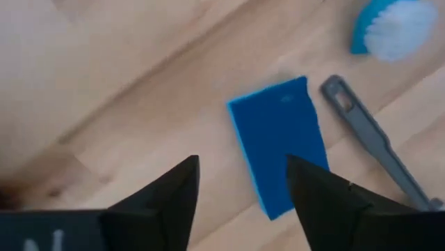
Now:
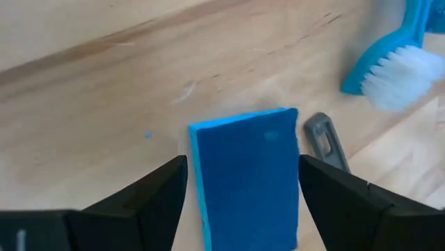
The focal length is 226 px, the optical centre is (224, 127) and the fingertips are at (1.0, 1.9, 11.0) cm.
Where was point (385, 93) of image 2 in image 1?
[383, 46]
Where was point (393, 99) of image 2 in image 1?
[393, 49]
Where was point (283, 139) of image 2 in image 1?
[299, 102]
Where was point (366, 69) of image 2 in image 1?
[363, 30]
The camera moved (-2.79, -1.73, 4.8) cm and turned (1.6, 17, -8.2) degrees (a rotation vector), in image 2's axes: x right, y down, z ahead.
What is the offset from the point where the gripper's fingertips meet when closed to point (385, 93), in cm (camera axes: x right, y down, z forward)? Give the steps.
Match in image 1: (383, 46)
Lens distortion: small
With the camera's turn undone = (383, 46) rotated by (-1.6, -17, 8.2) degrees = (305, 80)
Parallax in x = 305 - 385 = -80 px
Pixels from centre = 305 - 224 = 81 px
Depth = (focal length * move right - pixels from centre * move ahead) / parallax = (226 * (-2.79) - 81 * 4.8) / (-80) = (-630.54 - 388.8) / (-80) = -1019.34 / (-80) = 12.7 cm
Right of the camera ~ 9.2 cm
Down from the camera ~ -2.0 cm
Offset = (right, down, depth) - fingertips = (9.2, -2.0, 12.7) - (1.0, 1.9, 11.0) = (8.2, -3.9, 1.7) cm
Is that point where the fingertips would close? no
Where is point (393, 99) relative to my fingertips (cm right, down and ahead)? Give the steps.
Match in image 1: (393, 49)
Lens distortion: small
With the camera's turn undone = (393, 49) rotated by (-1.6, -17, 8.2) degrees = (312, 84)
Parallax in x = 312 - 393 = -81 px
Pixels from centre = 312 - 224 = 88 px
Depth = (focal length * move right - pixels from centre * move ahead) / parallax = (226 * (-2.79) - 88 * 4.8) / (-81) = (-630.54 - 422.4) / (-81) = -1052.94 / (-81) = 13.0 cm
Right of the camera ~ 9.9 cm
Down from the camera ~ -1.6 cm
Offset = (right, down, depth) - fingertips = (9.9, -1.6, 13.0) - (1.0, 1.9, 11.0) = (8.9, -3.5, 2.0) cm
Is that point where the fingertips would close? no
